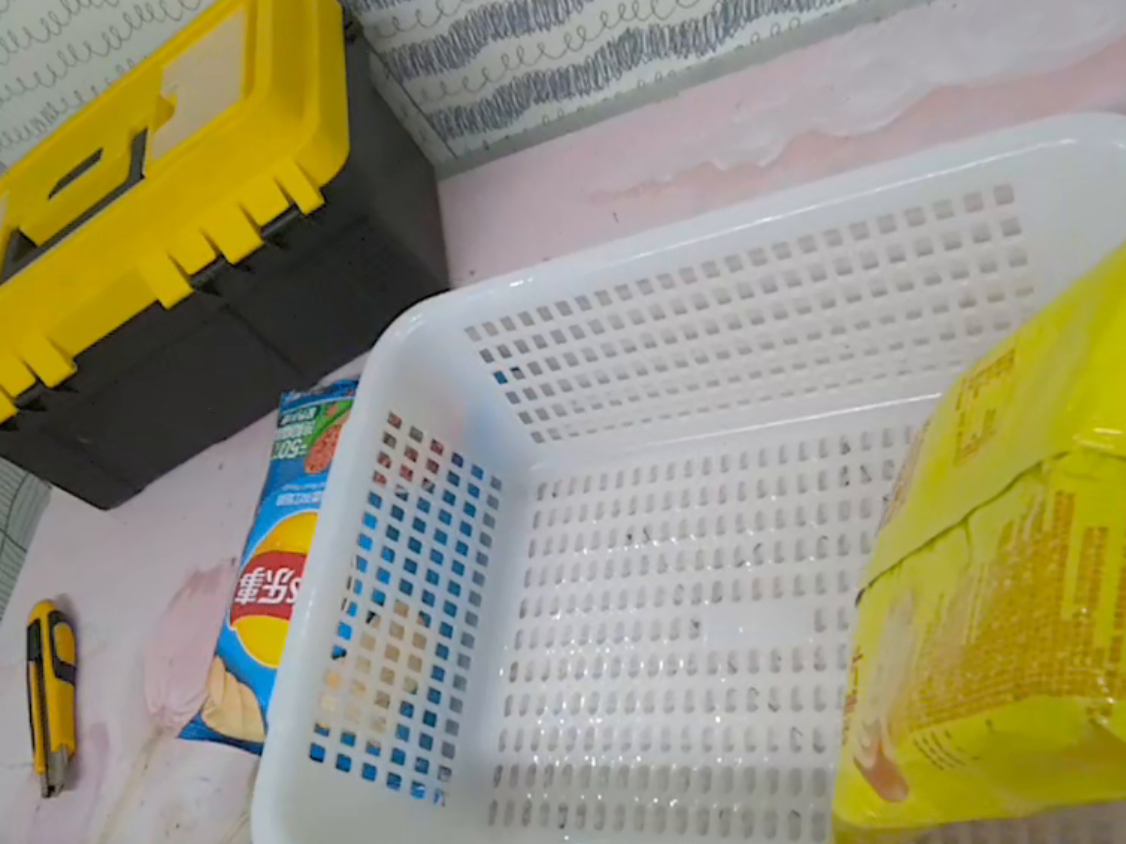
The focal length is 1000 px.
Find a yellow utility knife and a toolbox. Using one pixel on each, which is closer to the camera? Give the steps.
Yellow utility knife: at (53, 640), depth ≈ 70.8 cm
Toolbox: at (202, 248), depth ≈ 57.5 cm
Compare the depths: 57.5 < 70.8
Closer: toolbox
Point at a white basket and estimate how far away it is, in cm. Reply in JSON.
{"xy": [630, 429], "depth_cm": 52.3}
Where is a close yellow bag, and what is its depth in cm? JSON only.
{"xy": [1119, 578], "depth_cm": 21.4}
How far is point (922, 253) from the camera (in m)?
0.41
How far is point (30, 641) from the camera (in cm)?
71.6
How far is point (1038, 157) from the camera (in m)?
0.36
